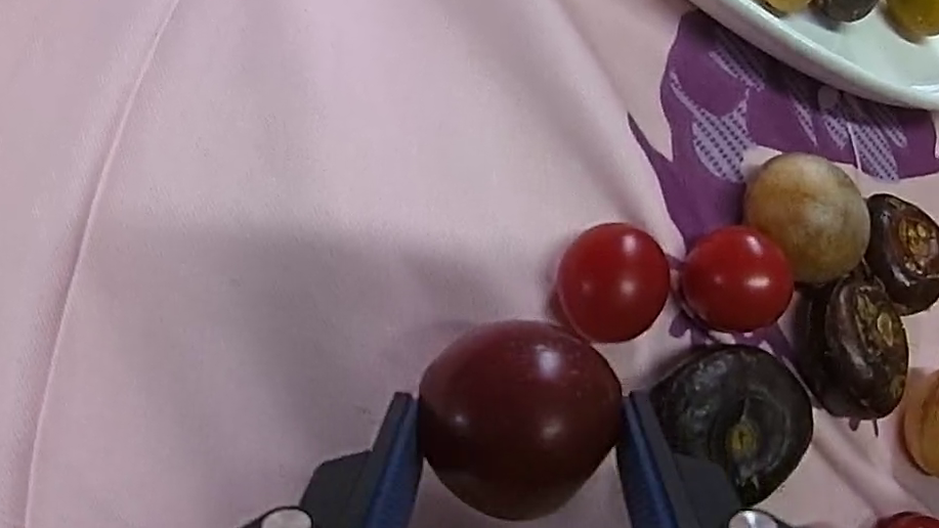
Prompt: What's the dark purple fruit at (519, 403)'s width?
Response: It's about 37 mm across.

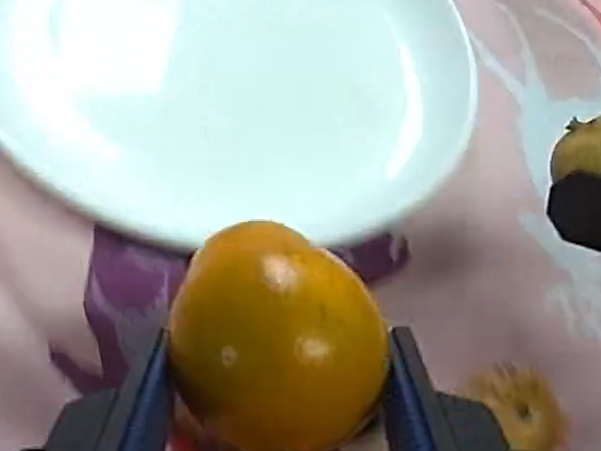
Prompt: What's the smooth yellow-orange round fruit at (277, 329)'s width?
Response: It's about 38 mm across.

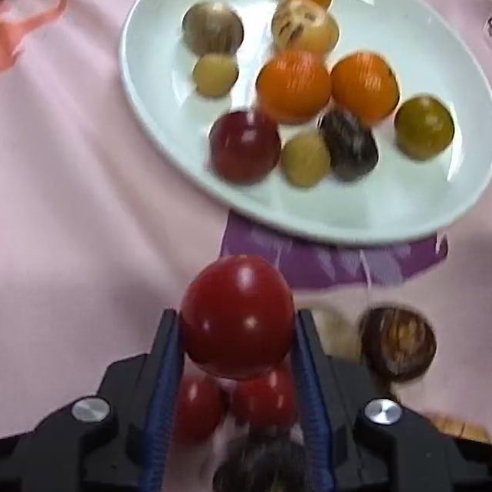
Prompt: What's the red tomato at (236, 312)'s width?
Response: It's about 28 mm across.

